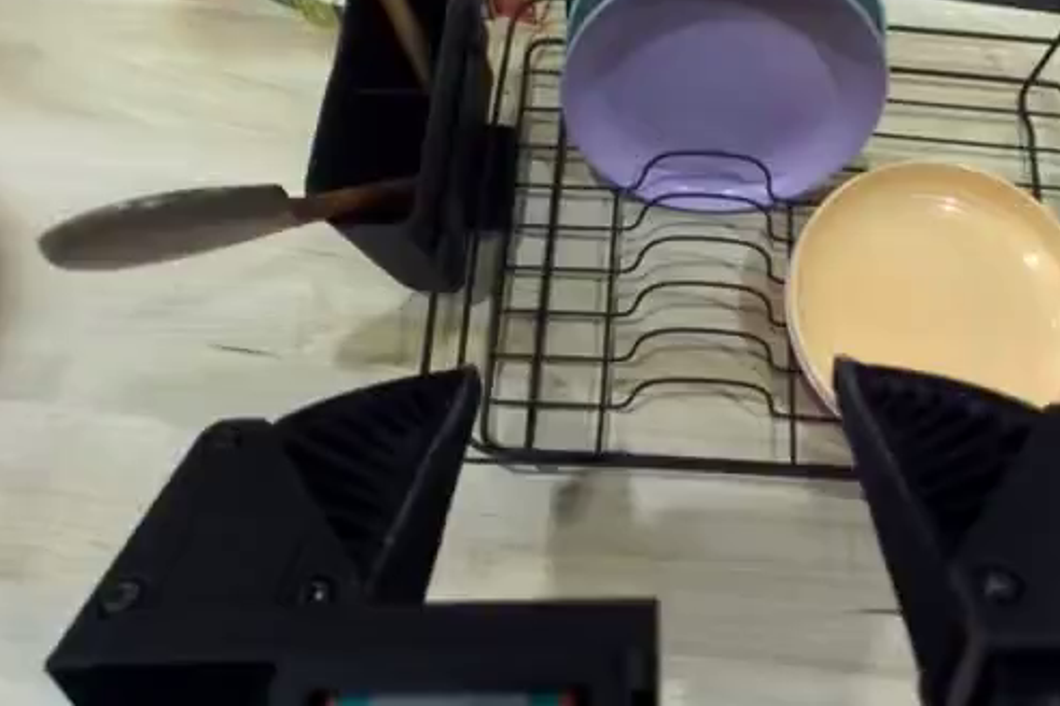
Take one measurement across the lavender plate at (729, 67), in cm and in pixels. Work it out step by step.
Actual span ≈ 17.3 cm
Opposite edges: (563, 82), (886, 82)
Apparent span = 886 − 563 = 323 px
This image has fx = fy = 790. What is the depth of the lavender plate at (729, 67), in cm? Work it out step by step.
Depth = focal length × actual span / apparent span = 790 × 17.3 / 323 = 42.3 cm
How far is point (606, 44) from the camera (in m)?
0.414
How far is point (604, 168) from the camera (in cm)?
47.1
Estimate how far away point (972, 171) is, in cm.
45.9
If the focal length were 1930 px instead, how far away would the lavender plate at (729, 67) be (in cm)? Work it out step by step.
Depth = focal length × actual span / apparent span = 1930 × 17.3 / 323 = 103.4 cm
